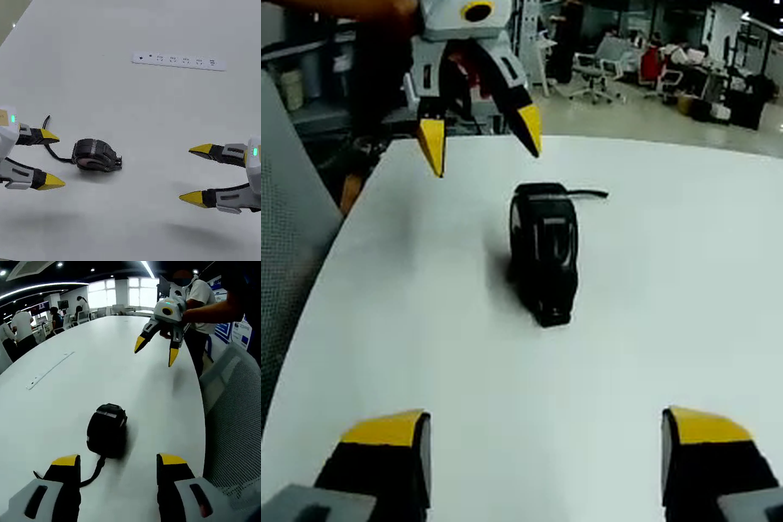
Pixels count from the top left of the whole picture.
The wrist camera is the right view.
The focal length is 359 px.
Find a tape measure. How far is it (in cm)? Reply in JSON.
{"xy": [546, 247], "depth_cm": 26.3}
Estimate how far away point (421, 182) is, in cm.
46.1
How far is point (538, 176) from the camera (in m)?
0.498
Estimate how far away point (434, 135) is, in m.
0.275
